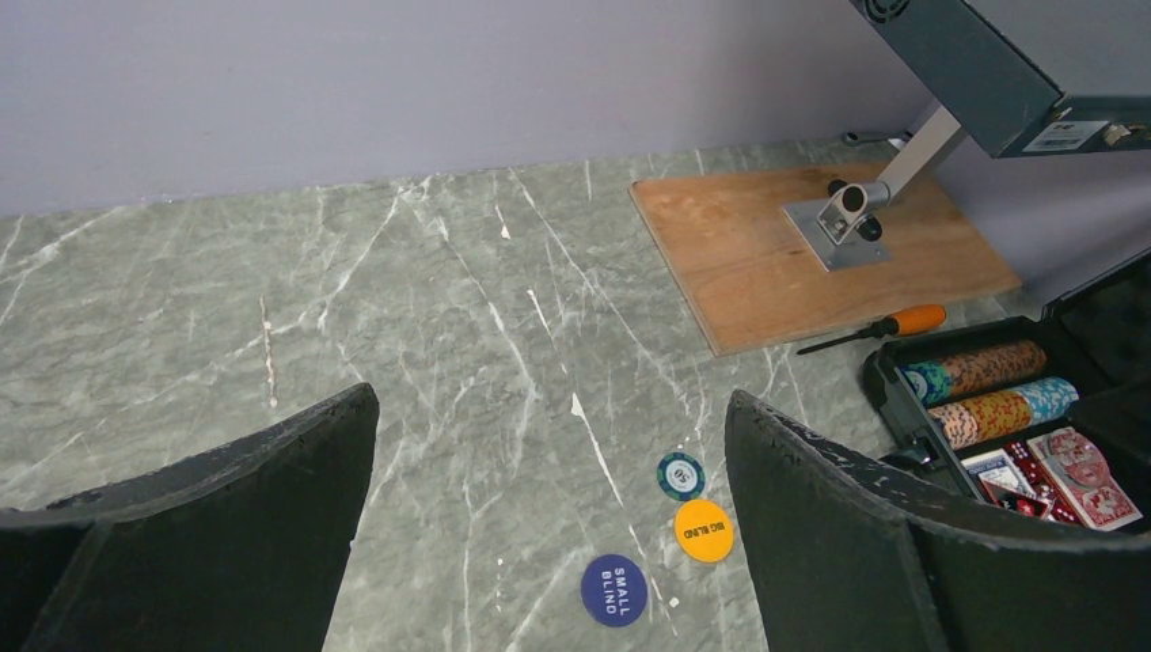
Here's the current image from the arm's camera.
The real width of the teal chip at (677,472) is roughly 1.5 in.
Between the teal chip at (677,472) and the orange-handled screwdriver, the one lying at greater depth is the orange-handled screwdriver.
